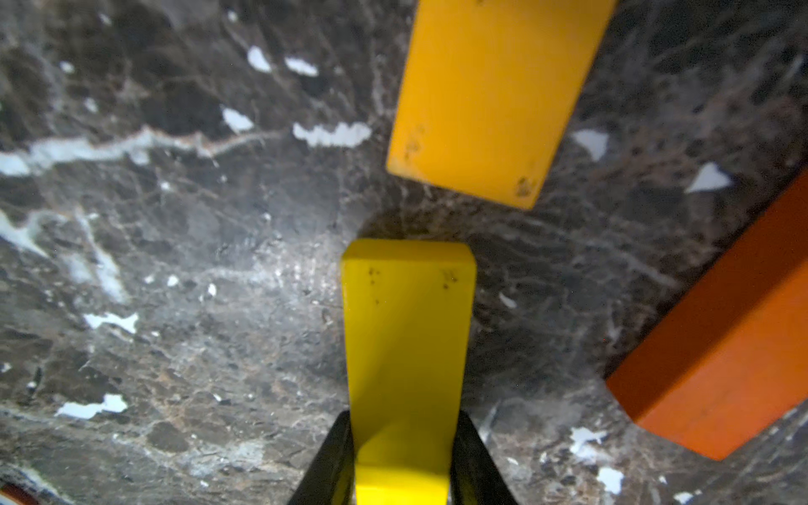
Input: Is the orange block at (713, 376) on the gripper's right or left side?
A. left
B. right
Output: B.
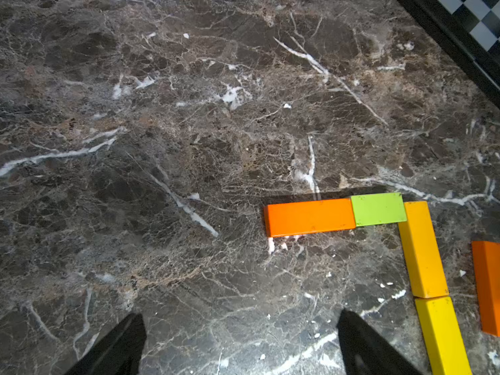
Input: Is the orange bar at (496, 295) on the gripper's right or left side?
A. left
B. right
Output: B.
